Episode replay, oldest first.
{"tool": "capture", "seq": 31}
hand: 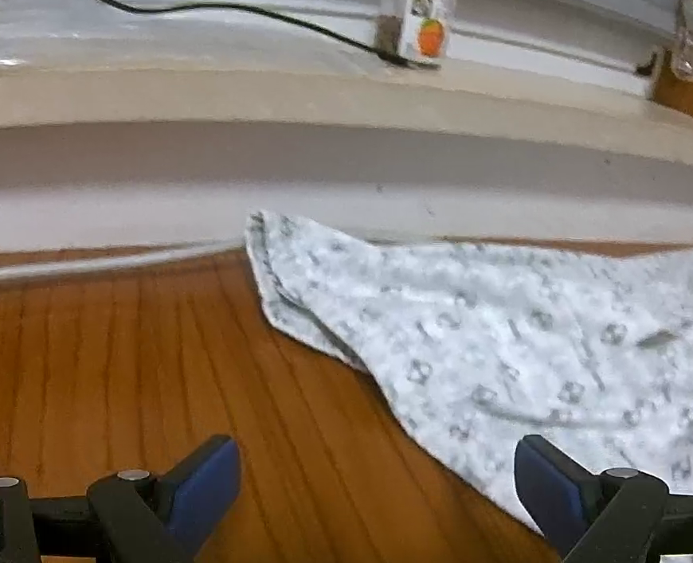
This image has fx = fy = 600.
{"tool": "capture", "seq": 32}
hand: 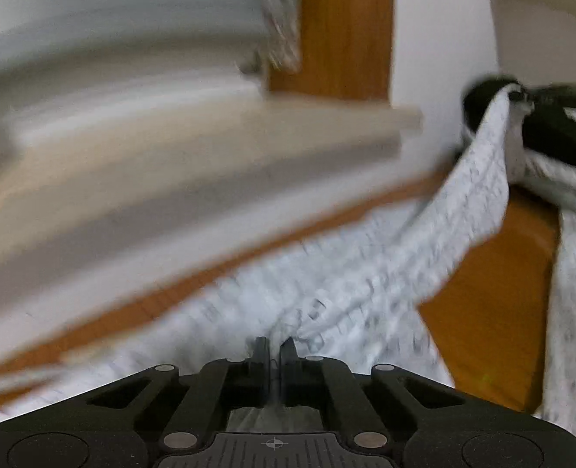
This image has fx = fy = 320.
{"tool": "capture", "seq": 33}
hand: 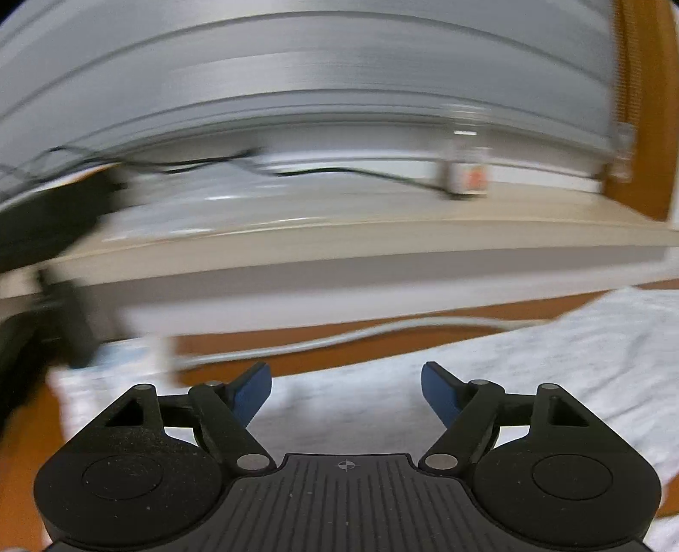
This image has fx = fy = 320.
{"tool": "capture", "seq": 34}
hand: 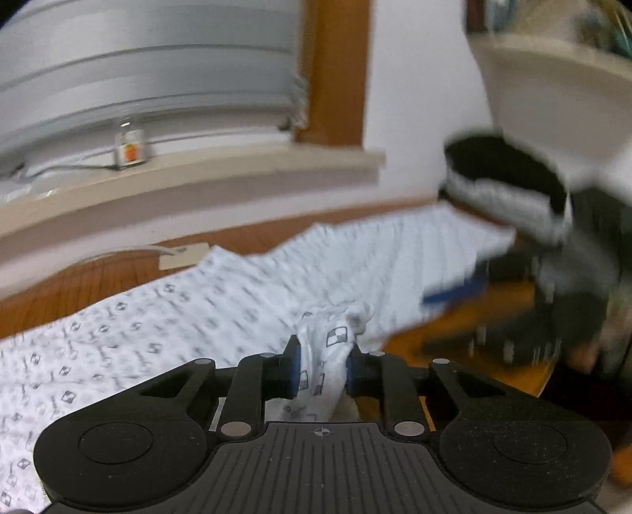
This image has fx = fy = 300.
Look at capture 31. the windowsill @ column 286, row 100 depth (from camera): 28.1 cm
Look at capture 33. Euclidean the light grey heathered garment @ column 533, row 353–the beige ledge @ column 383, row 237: 16.4 cm
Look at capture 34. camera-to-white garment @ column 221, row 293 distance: 25.6 cm
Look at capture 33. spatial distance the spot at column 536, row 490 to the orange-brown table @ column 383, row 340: 23.2 cm
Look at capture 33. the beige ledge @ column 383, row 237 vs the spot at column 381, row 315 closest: the beige ledge @ column 383, row 237
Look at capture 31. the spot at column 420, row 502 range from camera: 19.6 cm
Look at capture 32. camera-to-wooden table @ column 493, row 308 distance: 20.5 cm
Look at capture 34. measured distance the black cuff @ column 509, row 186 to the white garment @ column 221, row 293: 63.4 cm
